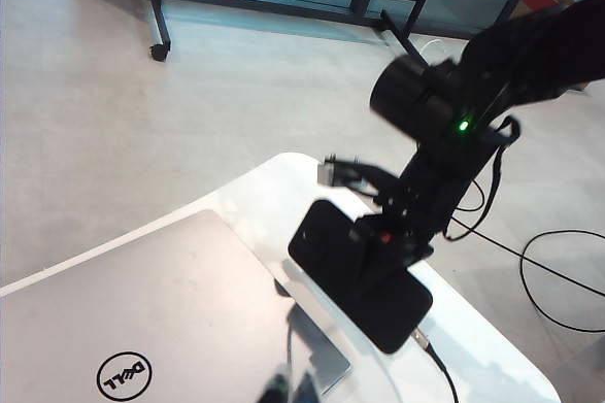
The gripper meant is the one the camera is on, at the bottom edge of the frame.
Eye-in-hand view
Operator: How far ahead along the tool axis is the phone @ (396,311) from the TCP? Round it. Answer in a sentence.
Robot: Looking down the gripper's axis, the fingertips are behind the phone @ (396,311) by 28 centimetres.
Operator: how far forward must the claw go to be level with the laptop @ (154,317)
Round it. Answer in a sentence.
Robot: The approach-axis offset between the TCP and the laptop @ (154,317) is 25 centimetres.
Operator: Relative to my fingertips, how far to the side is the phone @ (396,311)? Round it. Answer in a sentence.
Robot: Seen from the wrist camera, the phone @ (396,311) is offset from the fingertips by 6 centimetres to the right.
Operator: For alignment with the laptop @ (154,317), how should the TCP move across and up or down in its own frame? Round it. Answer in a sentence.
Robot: To center the laptop @ (154,317) on the tool axis, the gripper moves 15 centimetres to the left and 21 centimetres down.
